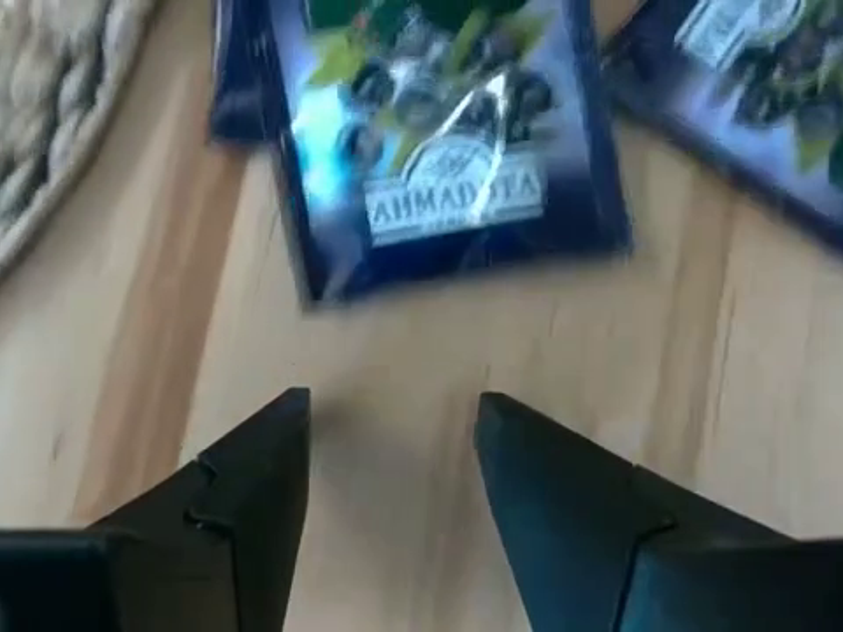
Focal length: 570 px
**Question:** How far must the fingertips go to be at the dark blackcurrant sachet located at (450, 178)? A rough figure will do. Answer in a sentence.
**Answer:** The gap between the jaw tips and the dark blackcurrant sachet located at (450, 178) is about 5 centimeters.

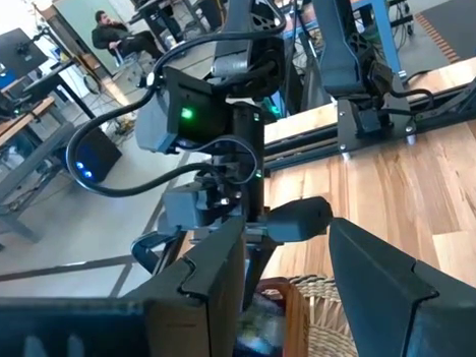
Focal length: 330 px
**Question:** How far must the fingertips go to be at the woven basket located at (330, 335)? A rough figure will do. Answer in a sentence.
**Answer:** The gap between the jaw tips and the woven basket located at (330, 335) is about 31 centimeters.

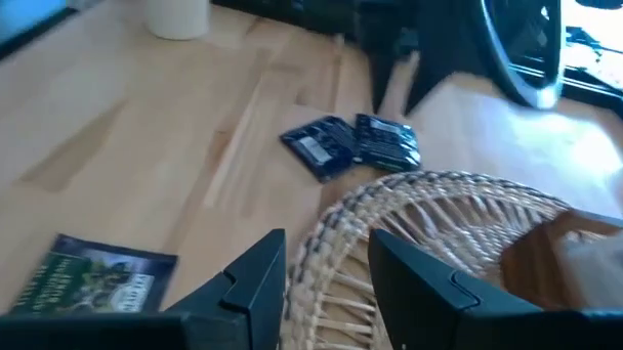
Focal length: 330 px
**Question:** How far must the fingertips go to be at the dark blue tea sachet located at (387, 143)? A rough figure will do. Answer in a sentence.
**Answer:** The gap between the jaw tips and the dark blue tea sachet located at (387, 143) is about 24 centimeters.

